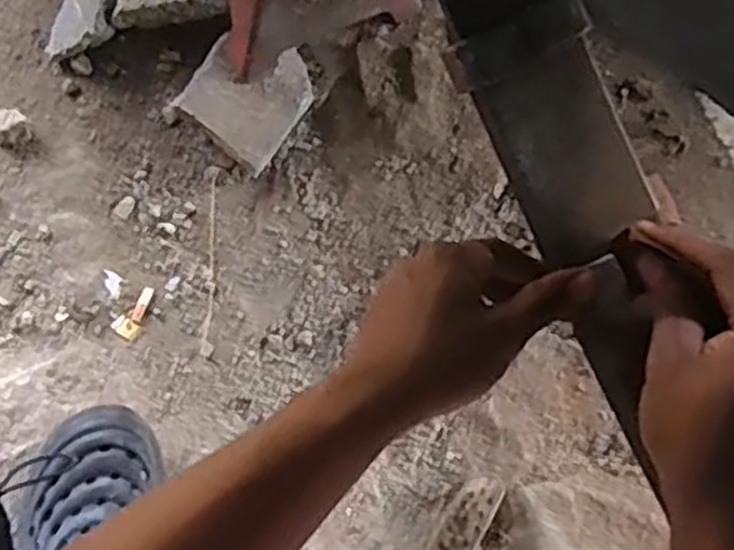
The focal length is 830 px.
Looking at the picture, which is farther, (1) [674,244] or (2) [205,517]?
(1) [674,244]

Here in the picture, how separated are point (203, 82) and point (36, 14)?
0.195 m

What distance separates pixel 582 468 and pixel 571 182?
316 mm

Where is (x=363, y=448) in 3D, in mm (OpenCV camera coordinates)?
(-2, 77, 378)

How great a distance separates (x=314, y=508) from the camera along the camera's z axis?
0.373m

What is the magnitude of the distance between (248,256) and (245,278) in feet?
0.062

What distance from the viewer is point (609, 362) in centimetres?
45.1

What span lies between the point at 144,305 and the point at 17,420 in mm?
138

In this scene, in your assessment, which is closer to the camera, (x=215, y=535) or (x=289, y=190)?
(x=215, y=535)

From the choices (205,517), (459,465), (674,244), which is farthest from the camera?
(459,465)

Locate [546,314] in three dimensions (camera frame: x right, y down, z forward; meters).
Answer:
(0.089, 0.019, 0.424)

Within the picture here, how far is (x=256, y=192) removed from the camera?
0.726 metres

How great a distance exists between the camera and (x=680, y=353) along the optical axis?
0.390m

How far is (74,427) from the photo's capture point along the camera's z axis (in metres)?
0.627

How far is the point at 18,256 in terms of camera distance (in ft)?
2.309

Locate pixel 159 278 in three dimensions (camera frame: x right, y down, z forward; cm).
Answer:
(-18.1, 0.3, 71.0)

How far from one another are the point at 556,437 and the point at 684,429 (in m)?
0.306

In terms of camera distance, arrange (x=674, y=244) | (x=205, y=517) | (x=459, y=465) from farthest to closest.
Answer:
(x=459, y=465) → (x=674, y=244) → (x=205, y=517)

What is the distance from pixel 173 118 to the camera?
0.741 m

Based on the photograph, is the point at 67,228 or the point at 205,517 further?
the point at 67,228

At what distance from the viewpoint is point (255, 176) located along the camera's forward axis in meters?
0.725

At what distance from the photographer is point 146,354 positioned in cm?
69.4

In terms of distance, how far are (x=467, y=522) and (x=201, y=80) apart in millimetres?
426
